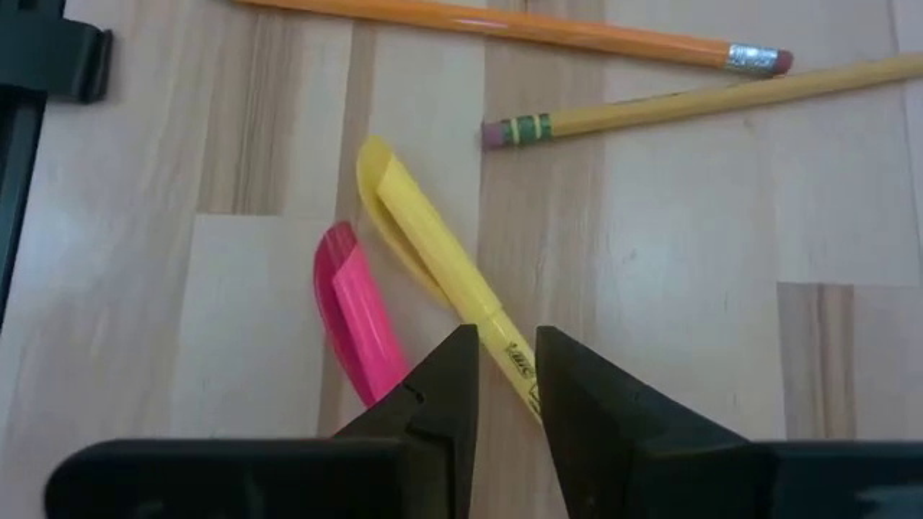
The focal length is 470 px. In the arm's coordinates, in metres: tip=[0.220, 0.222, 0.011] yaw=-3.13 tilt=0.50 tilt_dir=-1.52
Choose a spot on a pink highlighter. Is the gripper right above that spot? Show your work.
Pink highlighter: at (351, 304)
Spot straight below the gripper: (502, 340)
Offset right in the image ≈ -0.043 m
Offset up in the image ≈ 0.008 m
Image right, in the arm's axes = (cos(yaw), sin(yaw)) = (cos(-3.13), sin(-3.13)) = (-1.000, -0.012)
Image up, in the arm's axes = (-sin(yaw), cos(yaw)) = (0.012, -1.000)
Move = offset right × image right + offset up × image up = -0.043 × (-1.000, -0.012) + 0.008 × (0.012, -1.000) = (0.043, -0.007) m
New position = tip + move = (0.220, 0.222) + (0.043, -0.007) = (0.263, 0.215) m
Length of the move = √(0.043² + (-0.007)²) = 0.044 m
Lined up (within 0.02 m)? 0.044 ≥ 0.02, so no
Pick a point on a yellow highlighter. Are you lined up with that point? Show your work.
Yellow highlighter: at (408, 222)
Spot straight below the gripper: (502, 340)
Offset right in the image ≈ -0.028 m
Offset up in the image ≈ 0.032 m
Image right, in the arm's axes = (cos(yaw), sin(yaw)) = (cos(-3.13), sin(-3.13)) = (-1.000, -0.012)
Image up, in the arm's axes = (-sin(yaw), cos(yaw)) = (0.012, -1.000)
Move = offset right × image right + offset up × image up = -0.028 × (-1.000, -0.012) + 0.032 × (0.012, -1.000) = (0.028, -0.032) m
New position = tip + move = (0.220, 0.222) + (0.028, -0.032) = (0.248, 0.190) m
Length of the move = √(0.028² + (-0.032)²) = 0.043 m
Lined up (within 0.02 m)? 0.043 ≥ 0.02, so no
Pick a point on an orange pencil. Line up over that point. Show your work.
Orange pencil: at (505, 23)
Spot straight below the gripper: (502, 340)
Offset right in the image ≈ 0.001 m
Offset up in the image ≈ 0.099 m
Image right, in the arm's axes = (cos(yaw), sin(yaw)) = (cos(-3.13), sin(-3.13)) = (-1.000, -0.012)
Image up, in the arm's axes = (-sin(yaw), cos(yaw)) = (0.012, -1.000)
Move = offset right × image right + offset up × image up = 0.001 × (-1.000, -0.012) + 0.099 × (0.012, -1.000) = (0.000, -0.099) m
New position = tip + move = (0.220, 0.222) + (0.000, -0.099) = (0.220, 0.123) m
Length of the move = √(0.000² + (-0.099)²) = 0.099 m
Already lined up (within 0.02 m)? 0.099 ≥ 0.02, so no
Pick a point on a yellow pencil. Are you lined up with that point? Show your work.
Yellow pencil: at (540, 127)
Spot straight below the gripper: (502, 340)
Offset right in the image ≈ 0.012 m
Offset up in the image ≈ 0.063 m
Image right, in the arm's axes = (cos(yaw), sin(yaw)) = (cos(-3.13), sin(-3.13)) = (-1.000, -0.012)
Image up, in the arm's axes = (-sin(yaw), cos(yaw)) = (0.012, -1.000)
Move = offset right × image right + offset up × image up = 0.012 × (-1.000, -0.012) + 0.063 × (0.012, -1.000) = (-0.011, -0.063) m
New position = tip + move = (0.220, 0.222) + (-0.011, -0.063) = (0.209, 0.159) m
Length of the move = √((-0.011)² + (-0.063)²) = 0.064 m
Lined up (within 0.02 m)? 0.064 ≥ 0.02, so no
